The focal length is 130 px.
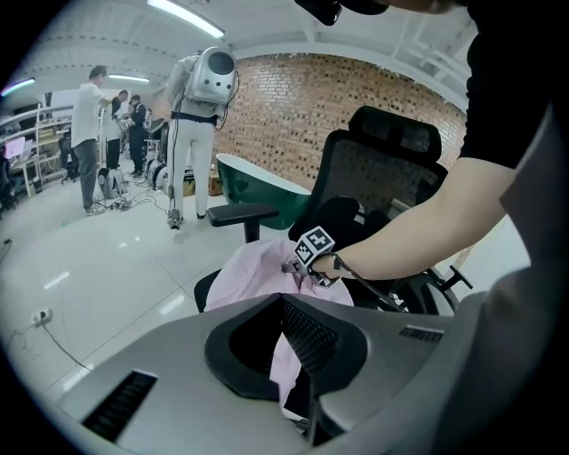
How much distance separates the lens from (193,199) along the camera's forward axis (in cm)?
170.1

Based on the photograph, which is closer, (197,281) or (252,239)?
(252,239)

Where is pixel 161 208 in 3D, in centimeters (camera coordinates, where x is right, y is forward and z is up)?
(-151.5, 132.1, 21.0)

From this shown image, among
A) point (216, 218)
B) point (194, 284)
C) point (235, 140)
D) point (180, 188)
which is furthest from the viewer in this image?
point (235, 140)

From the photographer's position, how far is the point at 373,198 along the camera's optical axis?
46.9 cm

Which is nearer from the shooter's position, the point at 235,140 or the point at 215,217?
the point at 215,217

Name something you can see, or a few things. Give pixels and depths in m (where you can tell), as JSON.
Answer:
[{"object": "garment", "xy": [249, 272]}, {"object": "dark green tub", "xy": [259, 182], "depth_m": 1.348}]

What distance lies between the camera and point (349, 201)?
504mm

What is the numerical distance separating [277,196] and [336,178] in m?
0.941

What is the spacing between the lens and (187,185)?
1.673m

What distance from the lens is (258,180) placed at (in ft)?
4.396

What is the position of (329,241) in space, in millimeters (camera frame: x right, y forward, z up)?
(120, 336, -42)

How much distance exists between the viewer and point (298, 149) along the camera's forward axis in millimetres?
1680

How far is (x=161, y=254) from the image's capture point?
86.5 centimetres

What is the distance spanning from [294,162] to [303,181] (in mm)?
302

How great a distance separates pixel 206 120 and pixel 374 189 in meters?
1.304

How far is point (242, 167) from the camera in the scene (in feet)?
5.945

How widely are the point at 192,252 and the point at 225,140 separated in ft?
6.552
